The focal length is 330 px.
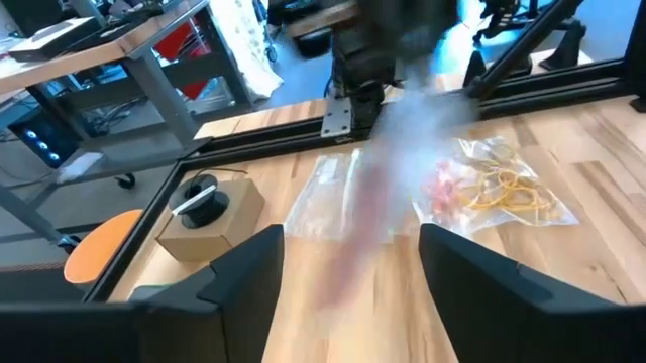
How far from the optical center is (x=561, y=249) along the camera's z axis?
12.30 inches

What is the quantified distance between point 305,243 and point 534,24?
0.40m

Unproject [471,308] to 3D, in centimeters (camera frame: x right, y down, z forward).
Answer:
(3.4, 2.9, 7.6)

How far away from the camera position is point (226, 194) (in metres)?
0.45

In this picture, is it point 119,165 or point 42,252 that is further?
point 42,252

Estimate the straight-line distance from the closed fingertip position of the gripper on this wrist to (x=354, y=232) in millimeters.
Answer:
289

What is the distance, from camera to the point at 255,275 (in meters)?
0.07

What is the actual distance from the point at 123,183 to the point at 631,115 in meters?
2.69

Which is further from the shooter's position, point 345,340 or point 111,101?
point 111,101

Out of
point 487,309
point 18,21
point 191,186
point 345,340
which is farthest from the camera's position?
point 18,21

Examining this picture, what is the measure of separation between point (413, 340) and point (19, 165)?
396.4 centimetres

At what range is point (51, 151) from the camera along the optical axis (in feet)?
9.58

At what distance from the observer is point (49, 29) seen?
3.652ft

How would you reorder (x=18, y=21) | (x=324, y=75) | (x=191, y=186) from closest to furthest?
(x=191, y=186), (x=324, y=75), (x=18, y=21)

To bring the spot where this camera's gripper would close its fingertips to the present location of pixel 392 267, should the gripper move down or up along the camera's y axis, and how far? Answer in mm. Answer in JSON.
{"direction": "down", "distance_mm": 71}

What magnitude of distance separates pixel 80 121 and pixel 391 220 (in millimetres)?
2435

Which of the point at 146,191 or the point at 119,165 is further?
the point at 146,191

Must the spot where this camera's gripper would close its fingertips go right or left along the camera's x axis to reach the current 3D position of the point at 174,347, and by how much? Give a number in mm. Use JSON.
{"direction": "left", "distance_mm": 30}

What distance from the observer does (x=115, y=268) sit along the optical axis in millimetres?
458

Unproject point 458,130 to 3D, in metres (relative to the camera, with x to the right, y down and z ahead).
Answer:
(0.200, -0.081, 0.488)

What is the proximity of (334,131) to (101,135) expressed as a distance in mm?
2147

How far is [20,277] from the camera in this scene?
1903 millimetres

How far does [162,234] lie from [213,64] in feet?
4.77

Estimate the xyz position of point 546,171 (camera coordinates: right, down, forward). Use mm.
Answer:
(264, -15, 386)

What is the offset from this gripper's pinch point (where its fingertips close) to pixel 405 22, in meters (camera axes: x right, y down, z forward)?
(0.038, -0.116, 0.085)

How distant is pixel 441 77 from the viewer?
2.030 ft

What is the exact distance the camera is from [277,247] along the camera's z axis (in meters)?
0.09
